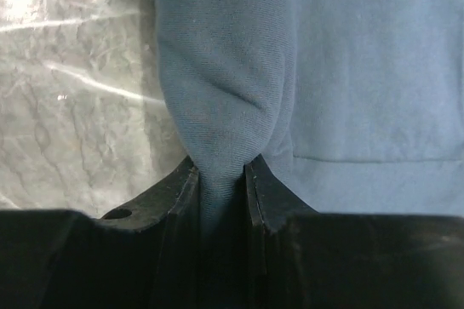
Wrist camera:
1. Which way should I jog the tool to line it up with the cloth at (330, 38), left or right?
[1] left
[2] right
[2]
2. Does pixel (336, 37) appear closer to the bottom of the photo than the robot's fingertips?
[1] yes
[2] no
[2]
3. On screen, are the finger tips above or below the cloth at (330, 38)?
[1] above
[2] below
[2]
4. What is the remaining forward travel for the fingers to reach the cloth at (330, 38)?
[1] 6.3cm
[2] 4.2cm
[1]
